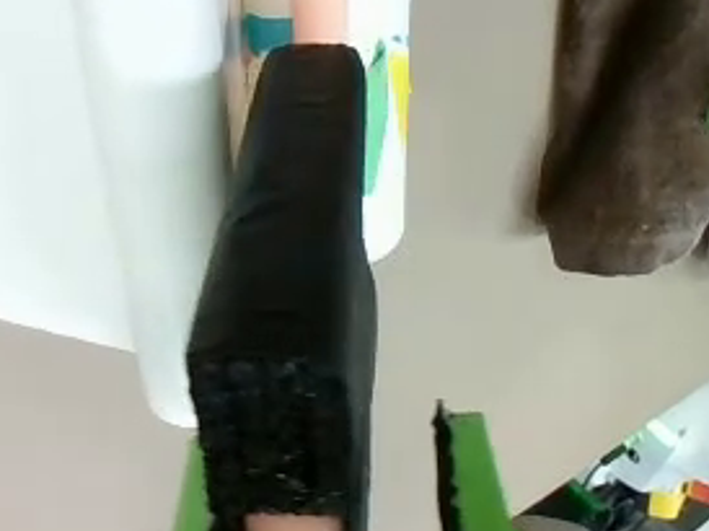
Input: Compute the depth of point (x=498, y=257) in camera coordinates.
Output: roughly 16.7 inches
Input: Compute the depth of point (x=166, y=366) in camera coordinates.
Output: roughly 7.8 inches
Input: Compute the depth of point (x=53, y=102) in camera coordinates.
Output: roughly 7.1 inches
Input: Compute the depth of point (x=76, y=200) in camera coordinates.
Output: roughly 7.7 inches
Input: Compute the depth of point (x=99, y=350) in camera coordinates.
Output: roughly 12.1 inches
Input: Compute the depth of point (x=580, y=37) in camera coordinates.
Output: roughly 14.1 inches
